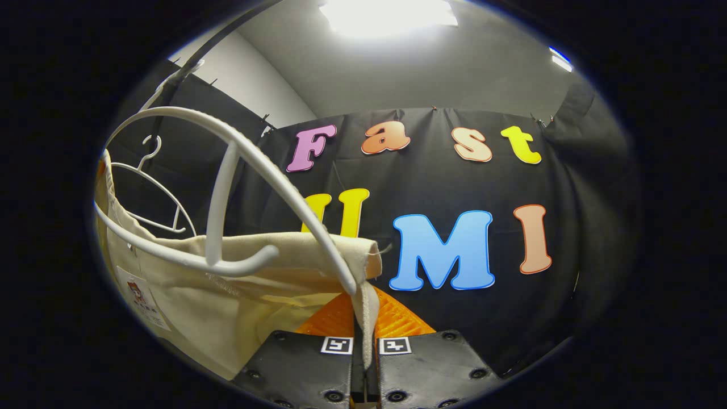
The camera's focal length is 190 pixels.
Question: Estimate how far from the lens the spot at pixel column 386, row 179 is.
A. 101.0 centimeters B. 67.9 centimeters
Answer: B

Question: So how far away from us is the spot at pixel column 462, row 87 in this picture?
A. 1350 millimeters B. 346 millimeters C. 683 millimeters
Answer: A

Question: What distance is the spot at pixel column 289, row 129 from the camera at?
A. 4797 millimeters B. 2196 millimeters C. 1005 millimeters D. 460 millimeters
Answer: C

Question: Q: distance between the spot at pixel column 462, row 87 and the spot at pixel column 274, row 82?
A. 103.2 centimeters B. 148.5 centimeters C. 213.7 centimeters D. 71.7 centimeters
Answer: C

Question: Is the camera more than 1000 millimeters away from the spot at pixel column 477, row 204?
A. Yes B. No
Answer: B

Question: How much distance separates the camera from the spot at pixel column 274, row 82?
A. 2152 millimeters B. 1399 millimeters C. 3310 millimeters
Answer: B

